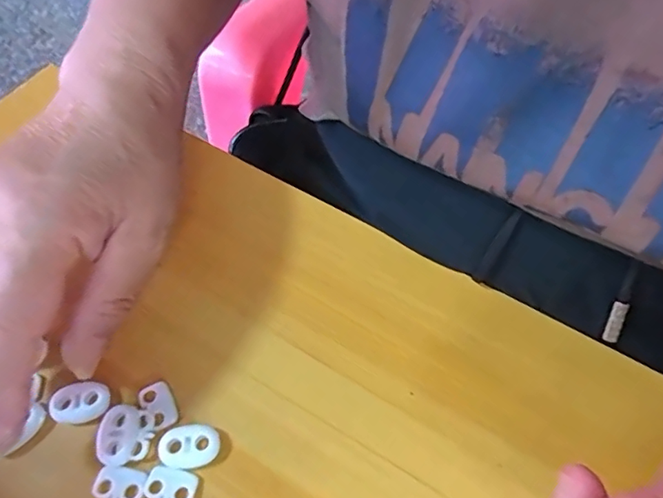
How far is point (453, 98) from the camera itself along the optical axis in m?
0.192

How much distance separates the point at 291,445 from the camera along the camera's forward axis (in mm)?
204

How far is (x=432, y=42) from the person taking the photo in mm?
191

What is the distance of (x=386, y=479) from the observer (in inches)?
7.79

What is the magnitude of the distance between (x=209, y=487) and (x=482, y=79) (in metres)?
0.178

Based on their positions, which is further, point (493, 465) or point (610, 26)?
point (493, 465)

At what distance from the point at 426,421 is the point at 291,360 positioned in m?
0.061

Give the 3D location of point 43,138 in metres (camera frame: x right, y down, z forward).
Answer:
(-0.103, -0.040, 0.187)

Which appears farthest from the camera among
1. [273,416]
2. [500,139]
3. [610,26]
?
[273,416]

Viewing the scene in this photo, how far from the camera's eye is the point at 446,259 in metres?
0.242

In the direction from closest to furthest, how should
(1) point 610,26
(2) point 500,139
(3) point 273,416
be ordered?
1. (1) point 610,26
2. (2) point 500,139
3. (3) point 273,416

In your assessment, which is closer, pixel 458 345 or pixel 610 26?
pixel 610 26

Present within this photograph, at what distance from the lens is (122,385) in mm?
214

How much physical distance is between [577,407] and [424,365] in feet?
0.202

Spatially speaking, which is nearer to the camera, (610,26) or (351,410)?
(610,26)

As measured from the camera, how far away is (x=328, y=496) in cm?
19.5

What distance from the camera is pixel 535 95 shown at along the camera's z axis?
17.8 cm

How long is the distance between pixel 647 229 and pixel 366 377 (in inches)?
4.64

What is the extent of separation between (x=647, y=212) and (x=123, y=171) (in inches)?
7.12

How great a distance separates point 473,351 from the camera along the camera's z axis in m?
0.228

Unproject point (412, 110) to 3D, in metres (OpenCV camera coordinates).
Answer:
(0.032, -0.055, 0.206)

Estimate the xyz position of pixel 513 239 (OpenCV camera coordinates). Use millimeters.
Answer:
(76, -4, 218)

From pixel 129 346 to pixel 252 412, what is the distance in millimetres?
59
